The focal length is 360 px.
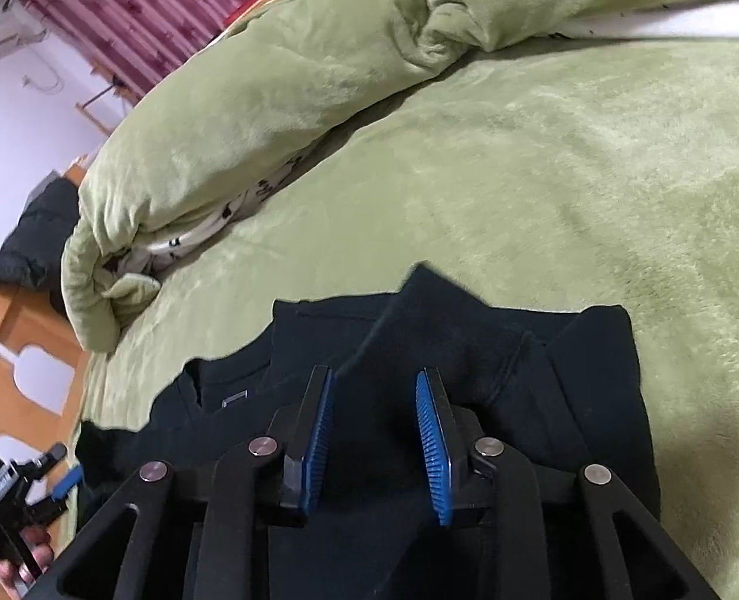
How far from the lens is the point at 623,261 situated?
0.157 m

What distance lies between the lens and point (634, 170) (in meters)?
0.174

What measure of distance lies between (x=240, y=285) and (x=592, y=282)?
14.22 inches

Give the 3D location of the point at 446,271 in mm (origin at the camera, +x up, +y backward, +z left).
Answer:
(18, -231, -49)

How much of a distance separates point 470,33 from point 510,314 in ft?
1.136

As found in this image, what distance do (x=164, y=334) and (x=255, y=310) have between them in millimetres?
254

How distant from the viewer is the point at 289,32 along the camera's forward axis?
0.378 meters

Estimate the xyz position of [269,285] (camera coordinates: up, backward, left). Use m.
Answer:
(0.015, -0.365, 0.103)

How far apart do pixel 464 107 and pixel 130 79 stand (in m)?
2.446

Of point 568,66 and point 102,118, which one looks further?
point 102,118

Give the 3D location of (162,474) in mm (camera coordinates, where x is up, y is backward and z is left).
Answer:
(-40, -67, 47)

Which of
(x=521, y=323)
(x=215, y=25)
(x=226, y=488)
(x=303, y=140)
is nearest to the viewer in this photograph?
(x=226, y=488)

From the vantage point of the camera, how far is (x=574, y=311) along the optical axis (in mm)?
164

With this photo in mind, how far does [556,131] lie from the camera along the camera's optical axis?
0.758 ft

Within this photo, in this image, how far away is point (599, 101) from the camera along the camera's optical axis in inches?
8.56

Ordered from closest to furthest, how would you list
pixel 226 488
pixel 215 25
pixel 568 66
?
1. pixel 226 488
2. pixel 568 66
3. pixel 215 25

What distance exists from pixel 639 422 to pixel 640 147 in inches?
7.03

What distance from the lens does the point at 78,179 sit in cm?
82.4

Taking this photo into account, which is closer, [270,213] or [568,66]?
[568,66]

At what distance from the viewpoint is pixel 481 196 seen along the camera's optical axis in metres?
0.247

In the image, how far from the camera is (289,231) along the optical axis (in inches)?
15.61

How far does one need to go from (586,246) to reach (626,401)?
0.304ft

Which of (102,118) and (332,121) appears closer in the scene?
(332,121)
